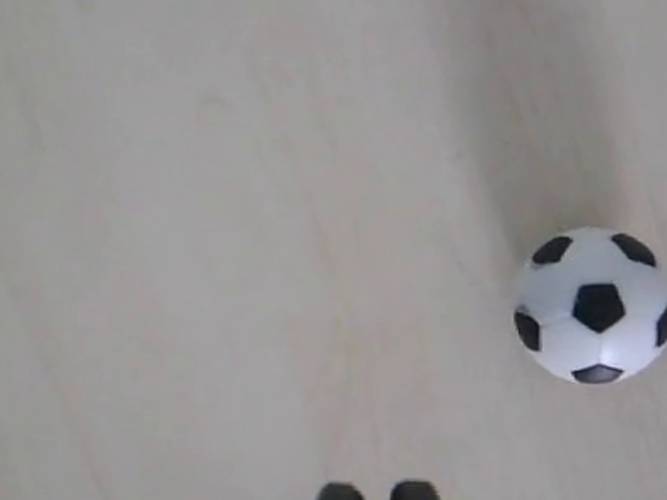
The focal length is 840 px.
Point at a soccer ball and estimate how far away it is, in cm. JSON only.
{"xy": [596, 296], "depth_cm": 17.1}
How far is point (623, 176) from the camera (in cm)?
20.1
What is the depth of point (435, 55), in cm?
20.3
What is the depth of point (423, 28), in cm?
20.2
